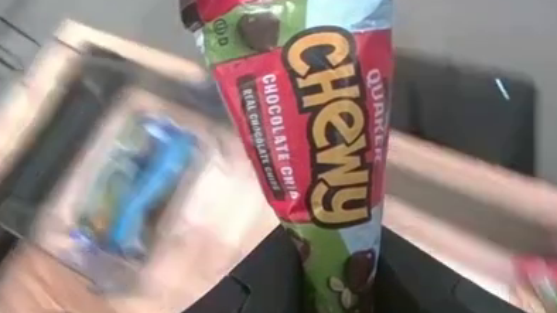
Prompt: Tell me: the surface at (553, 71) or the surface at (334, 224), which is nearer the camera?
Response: the surface at (334, 224)

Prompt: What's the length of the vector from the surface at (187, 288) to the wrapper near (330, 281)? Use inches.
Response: ~12.6 inches

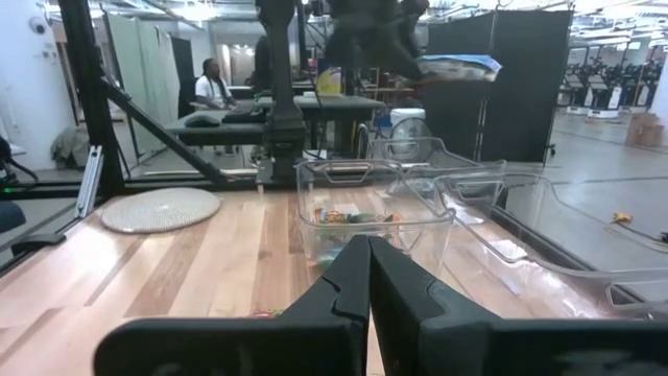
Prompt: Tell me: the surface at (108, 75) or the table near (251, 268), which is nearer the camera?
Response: the table near (251, 268)

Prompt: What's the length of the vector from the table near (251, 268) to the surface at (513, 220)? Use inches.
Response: ~16.8 inches

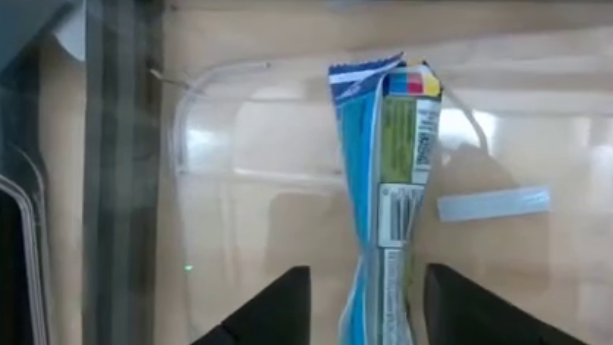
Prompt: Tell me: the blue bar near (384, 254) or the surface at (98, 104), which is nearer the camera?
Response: the blue bar near (384, 254)

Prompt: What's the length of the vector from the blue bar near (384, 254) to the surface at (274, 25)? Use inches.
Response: ~3.7 inches

